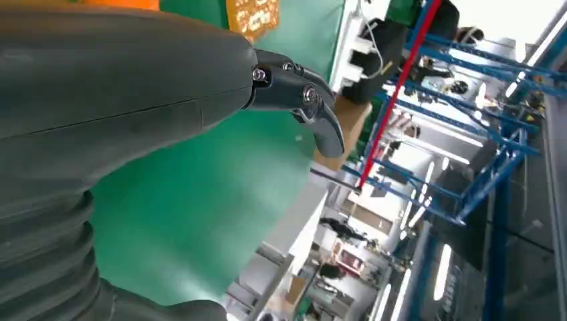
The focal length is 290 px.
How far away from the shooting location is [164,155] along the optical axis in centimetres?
38.5

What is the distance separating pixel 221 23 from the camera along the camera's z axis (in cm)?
37.7

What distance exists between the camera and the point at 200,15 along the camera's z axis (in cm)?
33.9
